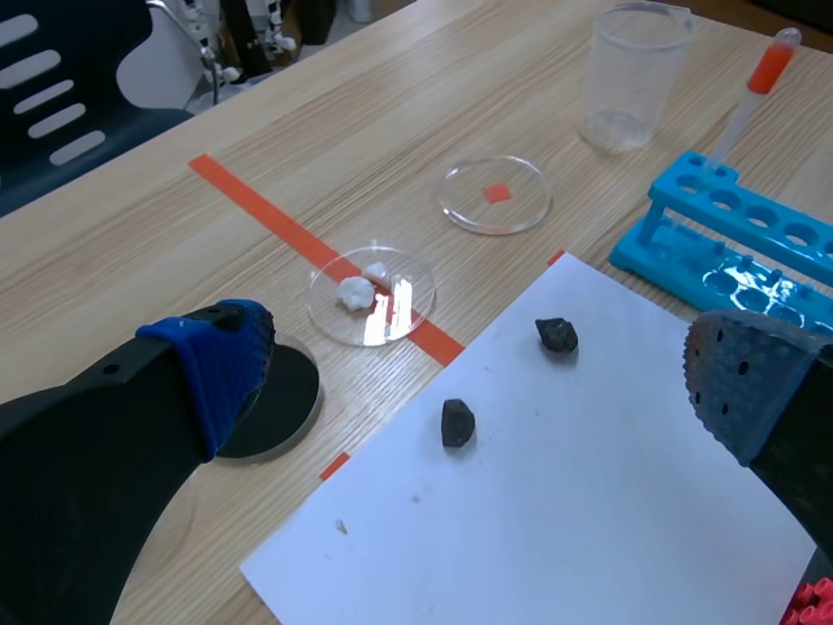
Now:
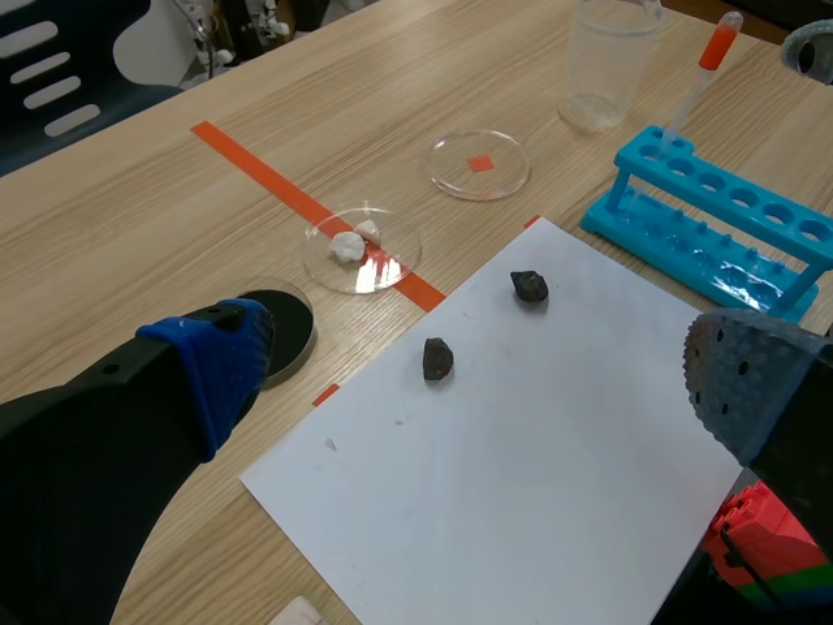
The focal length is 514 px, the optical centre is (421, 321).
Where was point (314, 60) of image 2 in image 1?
[317, 84]
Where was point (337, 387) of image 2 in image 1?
[347, 456]
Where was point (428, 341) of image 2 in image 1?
[447, 403]
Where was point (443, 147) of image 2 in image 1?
[456, 176]
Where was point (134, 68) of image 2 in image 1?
[139, 92]
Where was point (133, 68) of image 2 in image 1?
[138, 92]
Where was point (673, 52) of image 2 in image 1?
[700, 61]
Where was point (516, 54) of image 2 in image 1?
[530, 69]
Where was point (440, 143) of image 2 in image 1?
[453, 172]
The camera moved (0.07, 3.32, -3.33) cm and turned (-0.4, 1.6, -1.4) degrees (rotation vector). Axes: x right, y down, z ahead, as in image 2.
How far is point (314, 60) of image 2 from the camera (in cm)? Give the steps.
Match in image 1: (317, 84)
Lens distortion: small
With the camera's turn undone = (317, 84) rotated by (0.4, -1.6, 1.4) degrees = (308, 76)
Parallax in y = 76 - 60 = 16 px
Pixels from centre = 76 - 321 = -245 px
Depth = (focal length * move down - pixels from centre * move ahead) / parallax = (514 * 3.32 - (-245) * (-3.33)) / 16 = (1706.48 - 815.85) / 16 = 890.63 / 16 = 55.7 cm
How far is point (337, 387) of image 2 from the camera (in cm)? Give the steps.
Match in image 1: (347, 456)
Lens distortion: small
With the camera's turn undone = (347, 456) rotated by (0.4, -1.6, 1.4) degrees = (329, 451)
Parallax in y = 451 - 387 = 64 px
Pixels from centre = 451 - 321 = 130 px
Depth = (focal length * move down - pixels from centre * move ahead) / parallax = (514 * 3.32 - 130 * (-3.33)) / 64 = (1706.48 - (-432.9)) / 64 = 2139.38 / 64 = 33.4 cm
